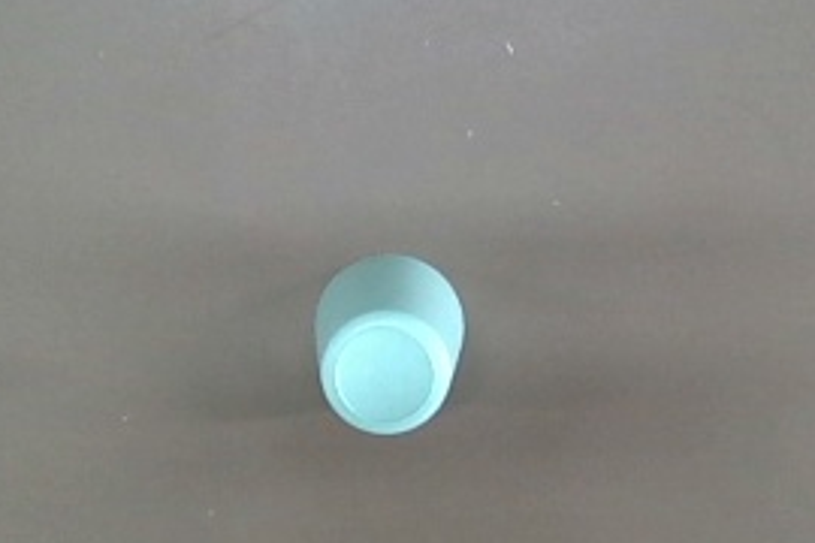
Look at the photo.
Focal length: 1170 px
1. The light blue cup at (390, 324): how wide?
6.4 cm
